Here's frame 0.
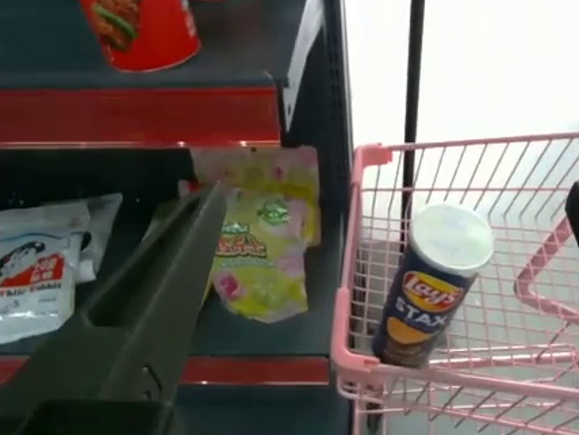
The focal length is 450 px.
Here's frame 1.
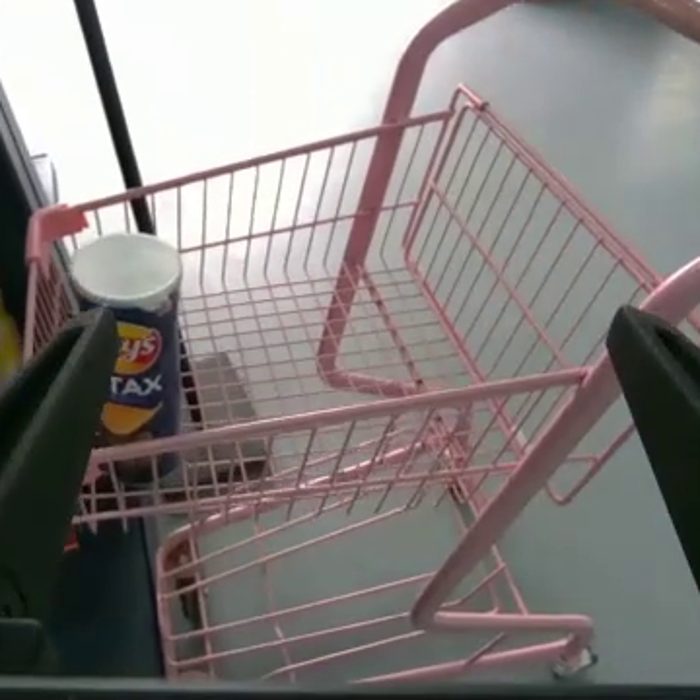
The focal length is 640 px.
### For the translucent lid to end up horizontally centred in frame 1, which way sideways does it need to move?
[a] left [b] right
b

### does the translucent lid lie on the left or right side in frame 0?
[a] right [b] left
a

